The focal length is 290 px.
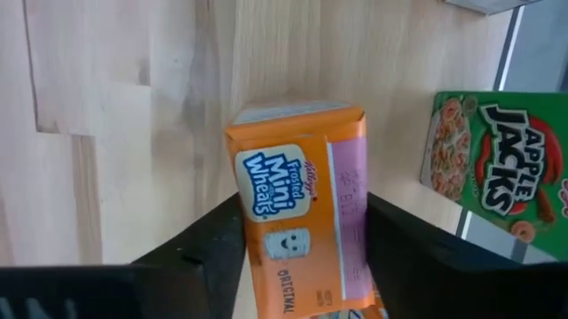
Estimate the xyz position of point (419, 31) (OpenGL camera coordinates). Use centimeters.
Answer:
(9.7, 8.9, -20.2)

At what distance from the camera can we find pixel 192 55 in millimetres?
229

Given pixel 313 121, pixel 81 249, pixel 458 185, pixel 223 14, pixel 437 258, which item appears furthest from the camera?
pixel 81 249

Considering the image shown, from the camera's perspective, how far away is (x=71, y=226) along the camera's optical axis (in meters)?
0.250

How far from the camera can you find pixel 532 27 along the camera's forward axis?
22.8 centimetres

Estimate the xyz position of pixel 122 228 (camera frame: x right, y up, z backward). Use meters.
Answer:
(-0.142, -0.063, -0.255)

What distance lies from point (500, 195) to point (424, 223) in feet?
0.370

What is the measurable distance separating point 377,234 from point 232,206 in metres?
0.045

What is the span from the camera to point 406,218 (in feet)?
0.266

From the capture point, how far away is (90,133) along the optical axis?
23.3cm

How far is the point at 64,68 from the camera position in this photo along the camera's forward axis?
0.721ft

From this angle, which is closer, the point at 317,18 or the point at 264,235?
the point at 264,235

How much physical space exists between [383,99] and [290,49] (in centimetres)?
7.7

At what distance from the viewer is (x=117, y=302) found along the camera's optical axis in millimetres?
35

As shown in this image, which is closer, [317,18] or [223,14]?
[317,18]

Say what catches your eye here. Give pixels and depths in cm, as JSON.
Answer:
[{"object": "orange box", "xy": [306, 222], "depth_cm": 9.0}]

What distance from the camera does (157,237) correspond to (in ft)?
0.857

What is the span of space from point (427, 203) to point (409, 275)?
0.187 metres
